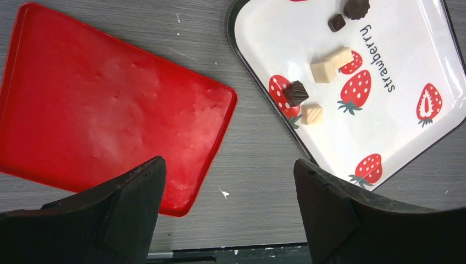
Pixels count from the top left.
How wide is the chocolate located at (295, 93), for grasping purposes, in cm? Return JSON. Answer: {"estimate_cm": 2.7}
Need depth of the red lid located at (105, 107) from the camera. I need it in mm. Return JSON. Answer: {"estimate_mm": 291}
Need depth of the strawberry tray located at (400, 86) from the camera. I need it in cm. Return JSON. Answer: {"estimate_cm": 35.5}
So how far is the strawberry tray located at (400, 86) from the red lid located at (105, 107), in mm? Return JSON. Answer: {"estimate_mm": 417}
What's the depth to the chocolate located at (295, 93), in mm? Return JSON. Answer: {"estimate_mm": 315}
